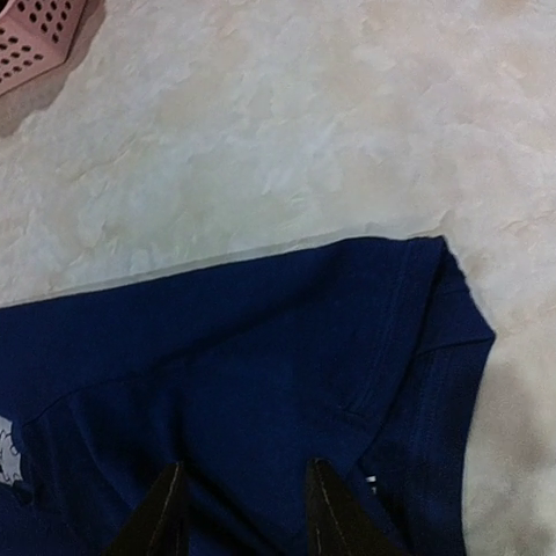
Query: Suppose a robot must pull the basket at x=27, y=41, not push it, so it ends up further off-centre in the image. Which side of the basket at x=27, y=41 should the gripper hold, left or right?
Options: right | left
Result: left
Query: Relative to the basket at x=27, y=41, is steering to the right a move away from or toward it?
Options: toward | away from
Result: away from
